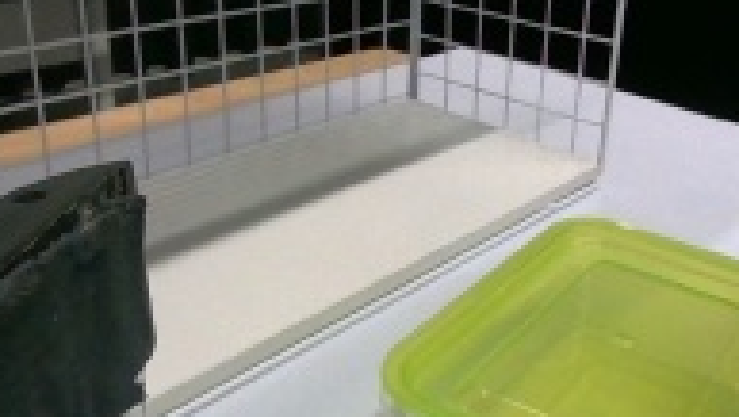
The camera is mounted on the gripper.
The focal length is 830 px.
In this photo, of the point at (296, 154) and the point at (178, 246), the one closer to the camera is the point at (178, 246).
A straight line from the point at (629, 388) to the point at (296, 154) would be 24 cm long.
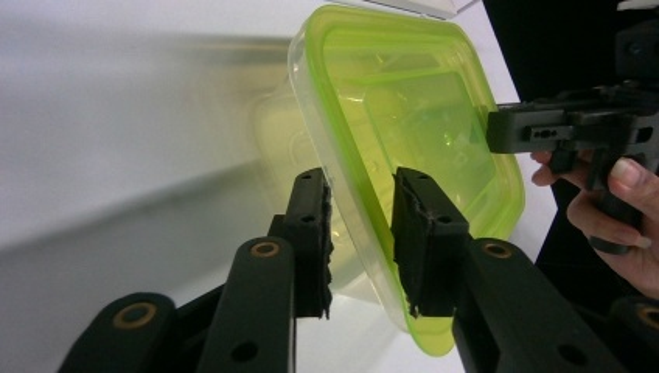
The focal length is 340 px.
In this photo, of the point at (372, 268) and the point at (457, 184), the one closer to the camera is the point at (372, 268).
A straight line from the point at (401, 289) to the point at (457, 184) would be 12 cm long.
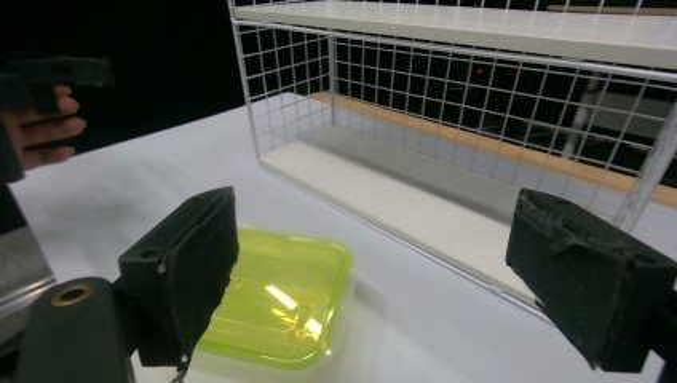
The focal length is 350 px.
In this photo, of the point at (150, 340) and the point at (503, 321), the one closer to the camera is the point at (150, 340).
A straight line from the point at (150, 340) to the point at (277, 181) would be 40 cm long.
